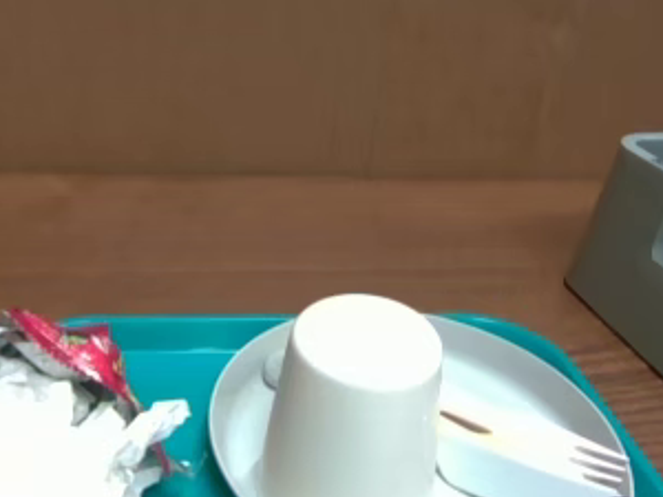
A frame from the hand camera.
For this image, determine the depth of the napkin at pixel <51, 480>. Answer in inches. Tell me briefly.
From the lens, the napkin at pixel <51, 480> is about 9.1 inches away.
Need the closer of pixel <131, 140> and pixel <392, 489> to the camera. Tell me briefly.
Between pixel <392, 489> and pixel <131, 140>, the nearer to the camera turns out to be pixel <392, 489>.
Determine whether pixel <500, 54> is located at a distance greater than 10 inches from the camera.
Yes
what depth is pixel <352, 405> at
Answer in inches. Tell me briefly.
Pixel <352, 405> has a depth from the camera of 9.9 inches.
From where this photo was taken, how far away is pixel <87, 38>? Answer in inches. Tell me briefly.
Pixel <87, 38> lies at roughly 21.4 inches from the camera.
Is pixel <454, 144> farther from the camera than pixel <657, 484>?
Yes
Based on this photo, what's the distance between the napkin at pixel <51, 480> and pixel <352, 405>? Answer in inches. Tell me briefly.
Straight-line distance, the napkin at pixel <51, 480> to pixel <352, 405>: 4.2 inches.
